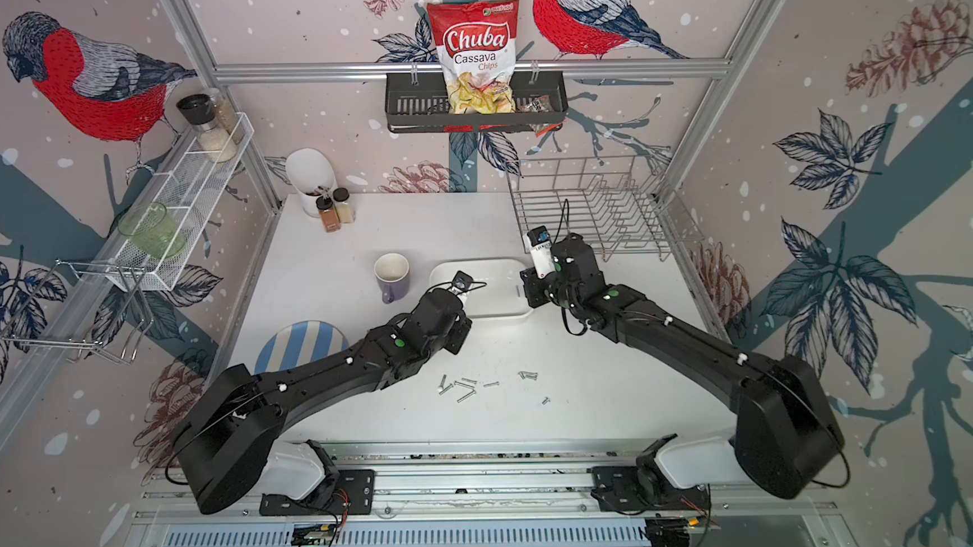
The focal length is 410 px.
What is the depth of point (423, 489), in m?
0.761
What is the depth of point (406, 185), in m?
1.250
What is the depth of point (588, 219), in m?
1.158
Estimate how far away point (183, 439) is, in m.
0.445
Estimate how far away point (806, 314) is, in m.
0.784
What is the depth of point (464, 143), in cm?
115.5
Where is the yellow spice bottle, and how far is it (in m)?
(347, 213), 1.147 m
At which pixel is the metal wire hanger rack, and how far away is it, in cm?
(102, 309), 68.5 cm
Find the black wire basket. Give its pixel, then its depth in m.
(414, 104), 0.953 m
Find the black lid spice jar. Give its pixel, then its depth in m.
(199, 110), 0.799 m
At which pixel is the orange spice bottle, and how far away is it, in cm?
(331, 221), 113.0 cm
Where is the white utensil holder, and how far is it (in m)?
(313, 173), 1.129 m
